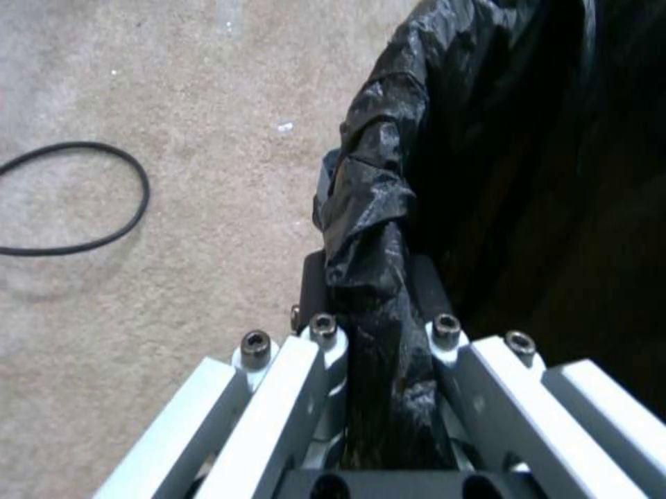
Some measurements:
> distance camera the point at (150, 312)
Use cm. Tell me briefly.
34.5 centimetres, roughly.
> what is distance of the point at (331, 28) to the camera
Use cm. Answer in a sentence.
The depth is 63.1 centimetres.
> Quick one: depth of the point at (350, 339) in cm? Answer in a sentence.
I'd say 10.1 centimetres.
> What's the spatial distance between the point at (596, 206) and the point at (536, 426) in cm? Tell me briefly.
Around 15.9 centimetres.
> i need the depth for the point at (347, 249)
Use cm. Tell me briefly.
10.4 centimetres from the camera.
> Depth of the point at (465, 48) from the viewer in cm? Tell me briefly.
13.7 centimetres or so.
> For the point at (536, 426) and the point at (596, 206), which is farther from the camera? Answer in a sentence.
It's the point at (596, 206).
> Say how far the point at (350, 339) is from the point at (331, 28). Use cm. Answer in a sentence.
It's about 62.4 centimetres.
